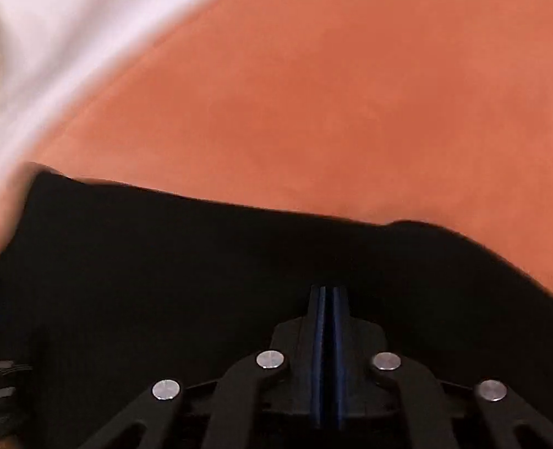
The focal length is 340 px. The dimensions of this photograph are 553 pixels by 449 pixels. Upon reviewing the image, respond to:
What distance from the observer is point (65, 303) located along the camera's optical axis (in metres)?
0.17

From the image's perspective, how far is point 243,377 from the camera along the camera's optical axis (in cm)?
7.8

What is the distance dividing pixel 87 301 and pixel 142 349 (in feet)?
0.17

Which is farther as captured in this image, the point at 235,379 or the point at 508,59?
the point at 508,59

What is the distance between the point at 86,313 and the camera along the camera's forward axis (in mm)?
162

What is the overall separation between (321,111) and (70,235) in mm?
191

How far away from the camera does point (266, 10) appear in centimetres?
39.3

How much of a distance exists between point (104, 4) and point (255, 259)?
0.56m

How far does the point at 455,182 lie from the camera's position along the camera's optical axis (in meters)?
0.16

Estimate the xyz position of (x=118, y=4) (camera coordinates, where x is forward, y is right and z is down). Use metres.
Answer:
(0.451, -0.291, -0.367)

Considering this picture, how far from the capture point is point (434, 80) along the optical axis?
0.688 ft

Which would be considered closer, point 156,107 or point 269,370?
point 269,370

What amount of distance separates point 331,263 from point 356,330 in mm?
42

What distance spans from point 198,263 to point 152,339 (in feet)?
0.14

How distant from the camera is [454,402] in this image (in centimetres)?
6.5

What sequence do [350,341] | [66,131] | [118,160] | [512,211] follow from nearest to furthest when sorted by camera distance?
[350,341] → [512,211] → [118,160] → [66,131]

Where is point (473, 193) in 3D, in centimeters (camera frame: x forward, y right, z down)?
(15.2, 9.9, -1.5)

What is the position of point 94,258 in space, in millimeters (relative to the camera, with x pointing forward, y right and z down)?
(182, -109, 21)

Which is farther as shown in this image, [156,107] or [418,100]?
[156,107]

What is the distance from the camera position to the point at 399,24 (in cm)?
27.2

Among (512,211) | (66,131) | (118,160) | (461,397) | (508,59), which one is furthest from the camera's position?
(66,131)

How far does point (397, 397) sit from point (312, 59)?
276mm

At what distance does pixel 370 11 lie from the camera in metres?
0.31
